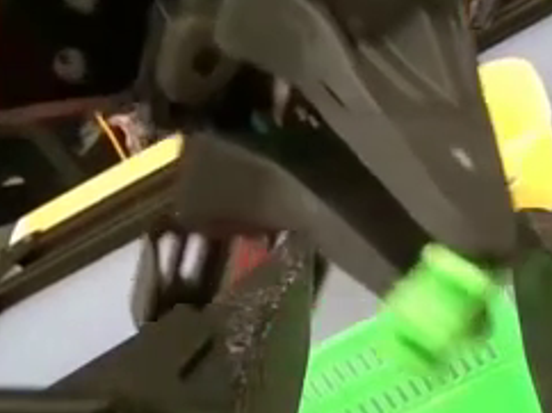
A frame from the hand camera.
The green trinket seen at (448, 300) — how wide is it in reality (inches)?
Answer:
0.6
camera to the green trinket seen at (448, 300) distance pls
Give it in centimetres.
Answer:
12.1
